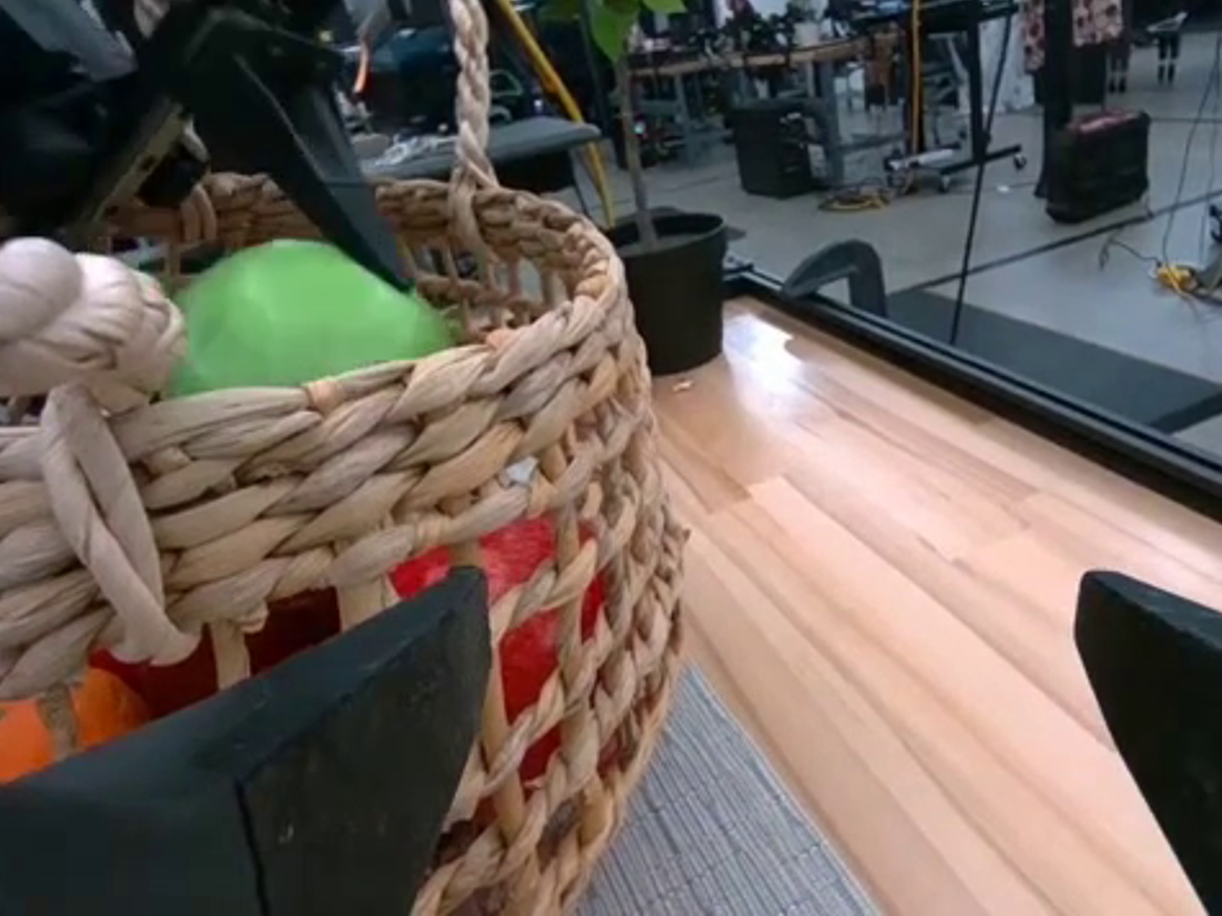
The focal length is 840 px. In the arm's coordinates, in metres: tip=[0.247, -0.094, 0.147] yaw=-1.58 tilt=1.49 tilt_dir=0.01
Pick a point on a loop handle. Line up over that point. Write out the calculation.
Loop handle: at (19, 315)
Where the gripper would land: below the image
Gap right in the image ≈ -0.082 m
Gap up in the image ≈ 0.000 m
Image right, in the arm's axes = (cos(yaw), sin(yaw)) = (cos(-1.58), sin(-1.58)) = (-0.009, -1.000)
Image up, in the arm's axes = (-sin(yaw), cos(yaw)) = (1.000, -0.009)
Move = gap right · image right + gap up · image up = -0.082 · (-0.009, -1.000) + 0.000 · (1.000, -0.009) = (0.001, 0.082) m
New position = tip + move = (0.247, -0.094) + (0.001, 0.082) = (0.248, -0.012) m
Distance to move = √(0.001² + 0.082²) = 0.082 m
Lined up before moving (within 0.02 m)? 0.082 ≥ 0.02, so no
